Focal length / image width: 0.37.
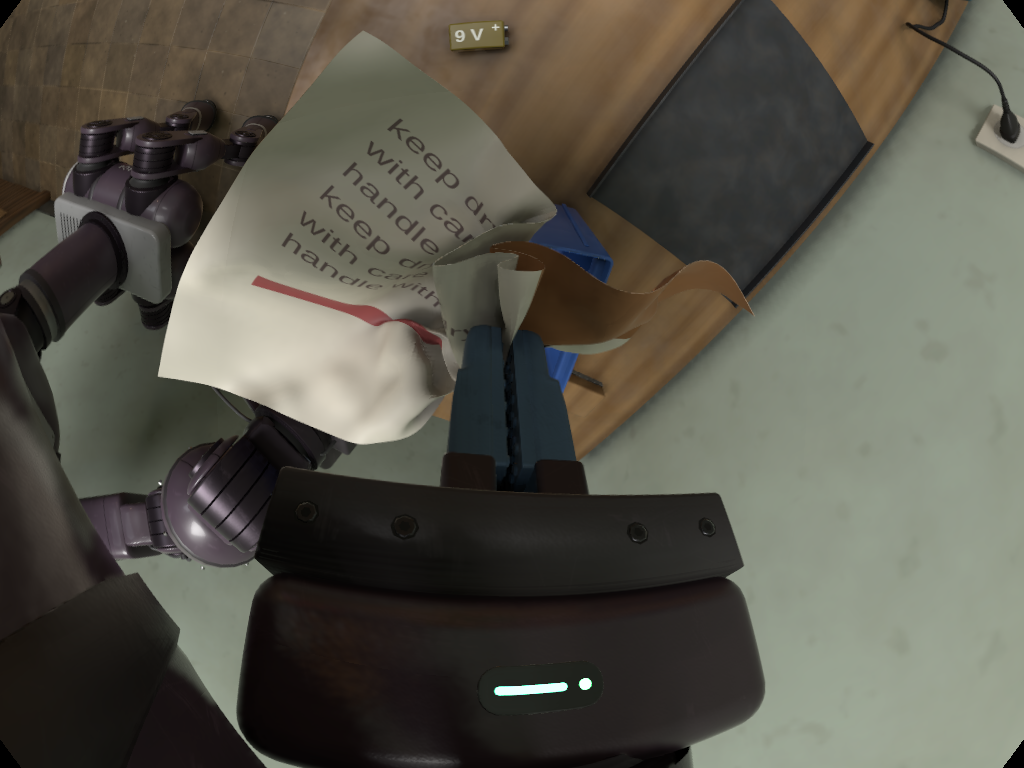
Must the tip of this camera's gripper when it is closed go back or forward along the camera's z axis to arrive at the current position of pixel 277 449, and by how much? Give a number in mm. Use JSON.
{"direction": "forward", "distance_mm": 106}

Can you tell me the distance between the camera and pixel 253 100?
71.3cm

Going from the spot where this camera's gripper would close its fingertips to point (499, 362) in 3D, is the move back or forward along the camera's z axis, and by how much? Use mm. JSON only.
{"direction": "back", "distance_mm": 26}

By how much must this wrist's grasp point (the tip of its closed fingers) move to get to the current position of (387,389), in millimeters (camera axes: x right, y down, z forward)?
(-45, 7, 15)

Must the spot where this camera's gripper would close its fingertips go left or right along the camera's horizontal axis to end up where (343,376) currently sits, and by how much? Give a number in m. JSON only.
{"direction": "left", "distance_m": 0.068}

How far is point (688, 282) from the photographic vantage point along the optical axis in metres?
0.134

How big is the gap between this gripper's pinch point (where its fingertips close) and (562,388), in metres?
0.219

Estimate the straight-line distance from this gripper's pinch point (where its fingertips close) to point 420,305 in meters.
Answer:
0.053

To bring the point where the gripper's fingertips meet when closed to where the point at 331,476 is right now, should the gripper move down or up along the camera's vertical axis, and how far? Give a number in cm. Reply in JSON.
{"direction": "down", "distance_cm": 2.2}

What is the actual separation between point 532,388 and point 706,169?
0.360m

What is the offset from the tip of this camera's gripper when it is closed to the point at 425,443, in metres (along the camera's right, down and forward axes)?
(-0.261, 0.188, 0.996)

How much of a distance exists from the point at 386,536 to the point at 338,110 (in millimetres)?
110

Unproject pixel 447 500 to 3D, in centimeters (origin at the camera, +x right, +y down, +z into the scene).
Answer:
(-1.1, 2.1, 6.4)

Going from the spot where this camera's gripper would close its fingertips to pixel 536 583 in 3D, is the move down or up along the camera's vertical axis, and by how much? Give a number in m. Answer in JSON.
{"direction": "down", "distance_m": 0.038}

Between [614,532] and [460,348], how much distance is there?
0.083 m

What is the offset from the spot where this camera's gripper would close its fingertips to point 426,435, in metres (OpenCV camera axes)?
(-0.263, 0.166, 1.018)

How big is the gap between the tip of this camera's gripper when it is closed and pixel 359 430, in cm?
6.4

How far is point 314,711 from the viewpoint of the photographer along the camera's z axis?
33 millimetres

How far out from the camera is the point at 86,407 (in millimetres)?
527

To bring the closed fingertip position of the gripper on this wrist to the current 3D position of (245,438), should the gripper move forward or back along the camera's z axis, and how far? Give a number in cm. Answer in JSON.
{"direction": "forward", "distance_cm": 8.9}
